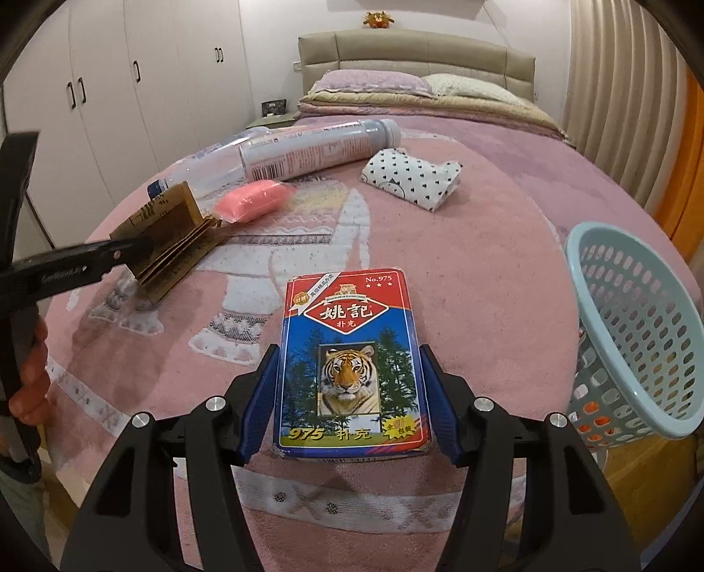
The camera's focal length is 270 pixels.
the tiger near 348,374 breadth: 2.2 cm.
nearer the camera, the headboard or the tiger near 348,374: The tiger.
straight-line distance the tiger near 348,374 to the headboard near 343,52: 215.7 cm.
